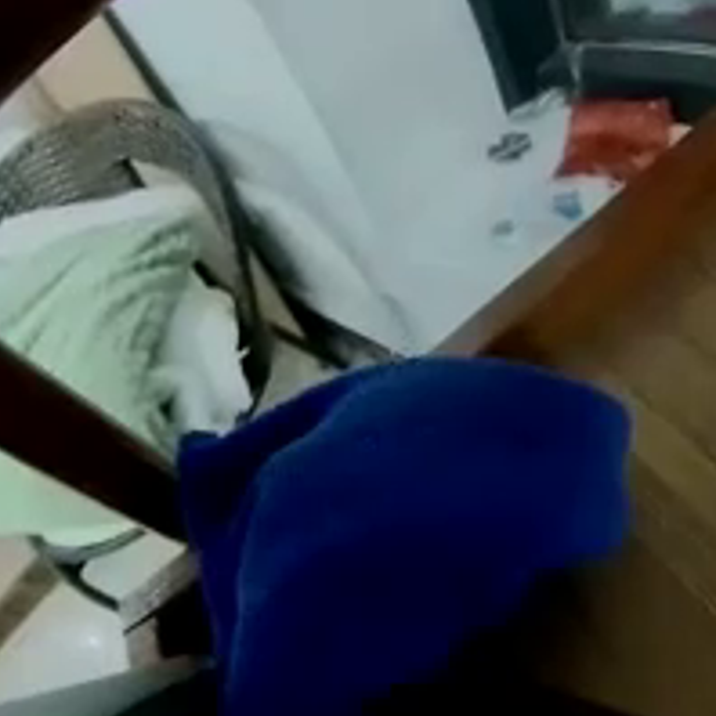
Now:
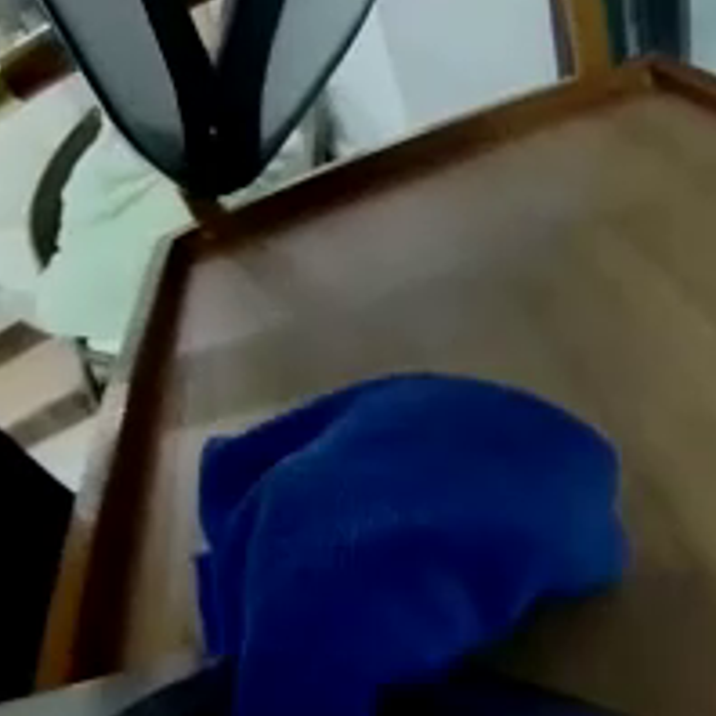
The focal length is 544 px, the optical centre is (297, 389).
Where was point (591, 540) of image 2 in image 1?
on the gripper
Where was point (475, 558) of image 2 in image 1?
on the gripper
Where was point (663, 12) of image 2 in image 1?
out of view
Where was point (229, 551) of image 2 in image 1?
on the gripper
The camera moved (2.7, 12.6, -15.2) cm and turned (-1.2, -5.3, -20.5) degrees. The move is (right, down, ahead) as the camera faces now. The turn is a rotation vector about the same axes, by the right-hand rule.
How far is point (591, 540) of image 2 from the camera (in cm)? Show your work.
Match in image 1: it moves with the camera, so can't triangulate
Depth by eye ≈ 10.2 cm
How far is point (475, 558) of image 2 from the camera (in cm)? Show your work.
Match in image 1: it moves with the camera, so can't triangulate
Depth by eye ≈ 9.3 cm
